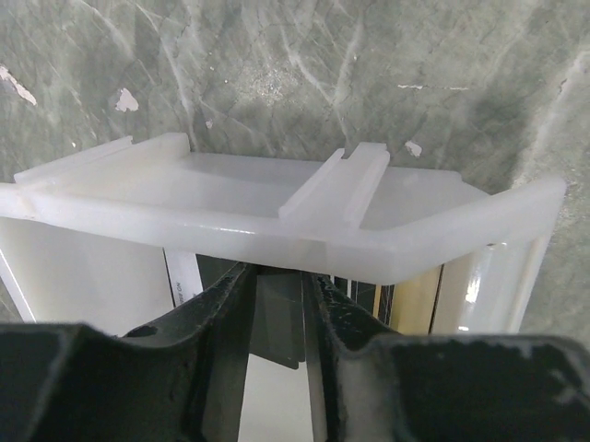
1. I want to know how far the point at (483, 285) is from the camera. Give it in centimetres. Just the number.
10.4
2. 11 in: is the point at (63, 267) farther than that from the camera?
No.
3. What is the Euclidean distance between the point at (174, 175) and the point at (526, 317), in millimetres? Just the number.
156
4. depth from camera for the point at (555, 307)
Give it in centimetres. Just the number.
14.3
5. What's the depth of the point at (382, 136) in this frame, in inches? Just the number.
5.5
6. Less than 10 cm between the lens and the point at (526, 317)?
No.
